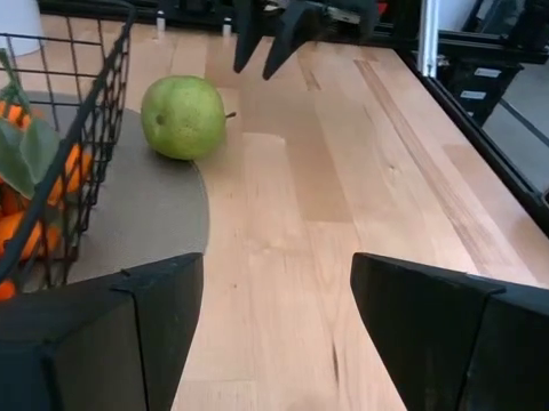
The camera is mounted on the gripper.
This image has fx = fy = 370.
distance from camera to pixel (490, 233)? I'd say 34.9 cm.
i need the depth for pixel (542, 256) That's 33.6 cm.
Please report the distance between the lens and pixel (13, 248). The camera is 11.5 cm from pixel (13, 248).
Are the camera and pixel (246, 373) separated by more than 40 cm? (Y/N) N
